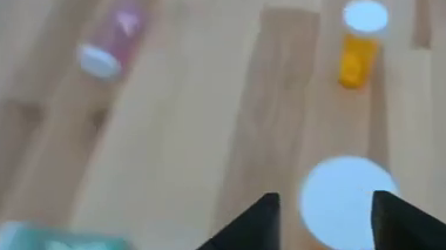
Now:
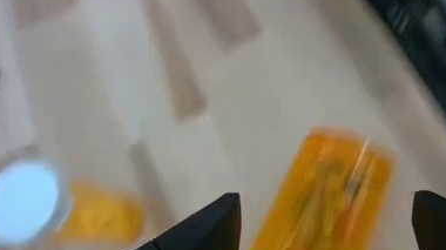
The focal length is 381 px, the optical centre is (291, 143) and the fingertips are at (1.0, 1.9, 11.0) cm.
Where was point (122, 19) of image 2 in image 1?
out of view
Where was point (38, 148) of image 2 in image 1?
[320, 16]
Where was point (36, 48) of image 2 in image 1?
out of view
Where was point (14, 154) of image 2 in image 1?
[305, 12]
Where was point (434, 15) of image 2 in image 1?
out of view
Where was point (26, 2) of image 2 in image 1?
out of view
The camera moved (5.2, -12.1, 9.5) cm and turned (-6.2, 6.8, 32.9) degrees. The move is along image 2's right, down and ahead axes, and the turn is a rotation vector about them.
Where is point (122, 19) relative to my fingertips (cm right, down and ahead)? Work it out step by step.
Match in image 1: out of view, so can't triangulate
Depth ≈ 21.3 cm
Right of the camera = (x - centre x) · depth / focal length = (122 - 291) · 21.3 / 381 = -9.4 cm
Down from the camera = (y - centre y) · depth / focal length = (19 - 143) · 21.3 / 381 = -6.9 cm
From the fingertips = (right, down, depth) - fingertips = (-9.4, -6.9, 21.3) - (1.0, 1.9, 11.0) = (-10.4, -8.8, 10.3) cm
Between the fingers? no
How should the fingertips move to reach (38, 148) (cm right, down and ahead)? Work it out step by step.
Match in image 1: (320, 16)
Lens distortion: small
Corrected for the turn = (320, 16) rotated by (6.2, -6.8, -32.9) degrees = (188, -13)
Parallax in y = -13 - 148 = -161 px
Pixels from centre = -13 - 143 = -156 px
Depth = (focal length · move down - pixels from centre · move ahead) / parallax = (381 · (-12.1) - (-156) · 9.5) / (-161) = (-4610.1 - (-1482)) / (-161) = -3128.1 / (-161) = 19.4 cm
Right of the camera ≈ -13.1 cm
Down from the camera ≈ 0.3 cm
From the fingertips = (right, down, depth) - fingertips = (-13.1, 0.3, 19.4) - (1.0, 1.9, 11.0) = (-14.1, -1.6, 8.4) cm
Between the fingers? no
